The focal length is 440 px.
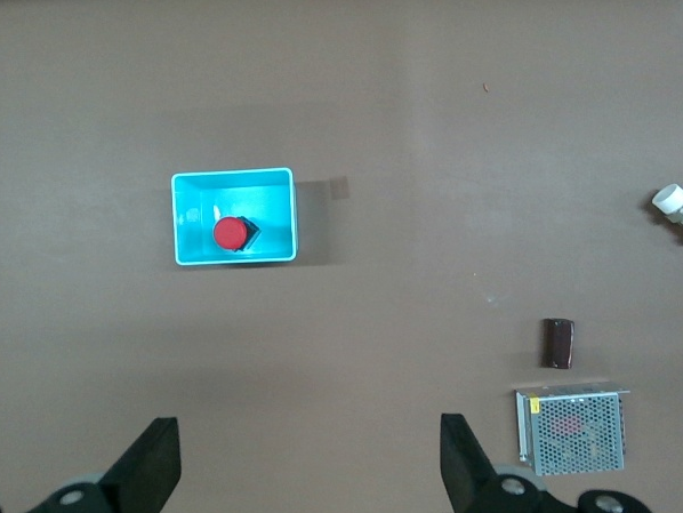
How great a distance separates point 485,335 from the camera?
58.0 centimetres

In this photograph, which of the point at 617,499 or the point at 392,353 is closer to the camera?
the point at 617,499

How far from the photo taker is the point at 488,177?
57.7cm

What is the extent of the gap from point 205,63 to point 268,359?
40.3cm

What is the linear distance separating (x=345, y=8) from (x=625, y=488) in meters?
0.73

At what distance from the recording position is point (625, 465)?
1.890 feet

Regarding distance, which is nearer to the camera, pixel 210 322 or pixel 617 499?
pixel 617 499

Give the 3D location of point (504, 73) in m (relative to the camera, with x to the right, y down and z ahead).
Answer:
(0.211, -0.237, 0.573)

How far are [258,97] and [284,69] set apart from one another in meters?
0.05

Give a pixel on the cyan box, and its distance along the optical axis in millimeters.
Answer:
(179, 222), 529 millimeters

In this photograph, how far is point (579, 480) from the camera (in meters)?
0.58

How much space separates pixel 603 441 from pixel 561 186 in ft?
1.08

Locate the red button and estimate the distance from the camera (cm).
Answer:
[231,233], 50.8 cm

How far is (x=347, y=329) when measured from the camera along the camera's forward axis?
1.923 feet

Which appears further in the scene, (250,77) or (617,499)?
(250,77)

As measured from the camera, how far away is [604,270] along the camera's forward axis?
1.880ft

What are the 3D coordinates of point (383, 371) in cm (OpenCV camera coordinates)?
(5.5, 15.3, 58.5)

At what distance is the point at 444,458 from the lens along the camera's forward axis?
14.4 centimetres

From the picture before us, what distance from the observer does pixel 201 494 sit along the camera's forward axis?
596mm
